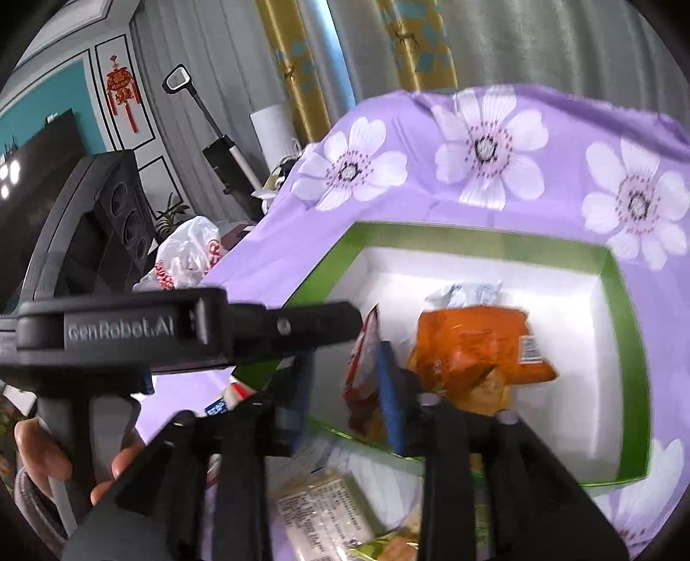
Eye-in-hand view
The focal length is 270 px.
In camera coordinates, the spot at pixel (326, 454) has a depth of 16.9 cm.
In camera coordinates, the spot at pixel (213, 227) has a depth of 68.8 cm.
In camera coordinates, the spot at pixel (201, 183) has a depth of 173.6 cm.
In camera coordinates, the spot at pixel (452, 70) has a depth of 62.0 cm.
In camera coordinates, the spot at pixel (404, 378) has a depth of 8.9 cm.
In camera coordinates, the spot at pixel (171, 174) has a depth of 179.1 cm.
